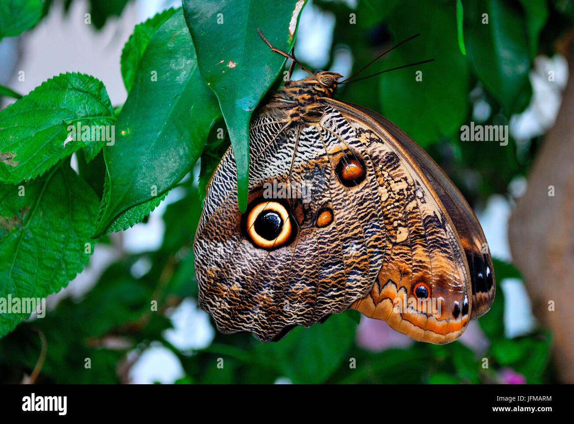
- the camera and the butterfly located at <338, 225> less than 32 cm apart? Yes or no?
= yes
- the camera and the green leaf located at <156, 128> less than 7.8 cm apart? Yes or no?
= no
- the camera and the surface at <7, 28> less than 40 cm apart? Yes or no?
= yes
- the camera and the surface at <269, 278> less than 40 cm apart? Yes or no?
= yes
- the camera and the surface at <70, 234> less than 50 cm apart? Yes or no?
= yes
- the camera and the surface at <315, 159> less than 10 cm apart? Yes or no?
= no
